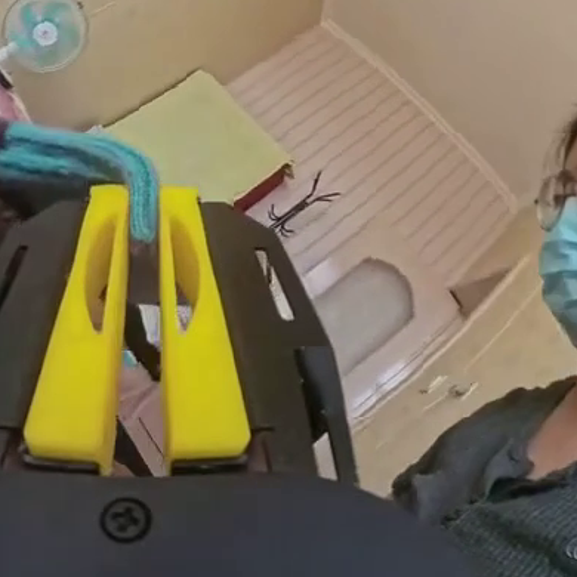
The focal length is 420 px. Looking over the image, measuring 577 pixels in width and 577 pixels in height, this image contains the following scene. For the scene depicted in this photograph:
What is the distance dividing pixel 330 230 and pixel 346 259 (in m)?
0.283

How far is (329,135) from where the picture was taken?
365.8 cm

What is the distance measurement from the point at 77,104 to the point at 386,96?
285.2 centimetres

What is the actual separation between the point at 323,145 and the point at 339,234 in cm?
80.2

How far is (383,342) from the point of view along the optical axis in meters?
3.645

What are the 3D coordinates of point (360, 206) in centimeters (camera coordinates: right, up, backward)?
(64.0, 68.3, -365.7)

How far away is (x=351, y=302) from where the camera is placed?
362.8 centimetres

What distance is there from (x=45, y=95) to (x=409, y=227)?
314.1 centimetres

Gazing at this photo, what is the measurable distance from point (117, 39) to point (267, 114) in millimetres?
1607

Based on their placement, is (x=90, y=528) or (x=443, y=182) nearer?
(x=90, y=528)

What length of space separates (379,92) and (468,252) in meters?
1.685

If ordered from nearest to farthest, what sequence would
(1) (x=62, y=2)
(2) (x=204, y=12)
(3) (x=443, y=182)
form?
(1) (x=62, y=2) < (2) (x=204, y=12) < (3) (x=443, y=182)

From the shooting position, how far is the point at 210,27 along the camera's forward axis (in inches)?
108.39

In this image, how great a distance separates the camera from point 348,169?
3668 millimetres

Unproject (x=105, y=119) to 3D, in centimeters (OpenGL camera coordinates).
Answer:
(-137.2, 129.6, -280.7)

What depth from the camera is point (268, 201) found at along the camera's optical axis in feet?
11.365

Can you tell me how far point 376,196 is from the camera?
12.122 ft

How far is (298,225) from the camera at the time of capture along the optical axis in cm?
353.5

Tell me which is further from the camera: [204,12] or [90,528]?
[204,12]

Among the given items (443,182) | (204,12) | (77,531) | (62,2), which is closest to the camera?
(77,531)

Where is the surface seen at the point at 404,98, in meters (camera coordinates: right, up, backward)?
(1.223, 1.746, -3.829)

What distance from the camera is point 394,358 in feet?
11.897

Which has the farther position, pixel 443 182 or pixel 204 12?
pixel 443 182
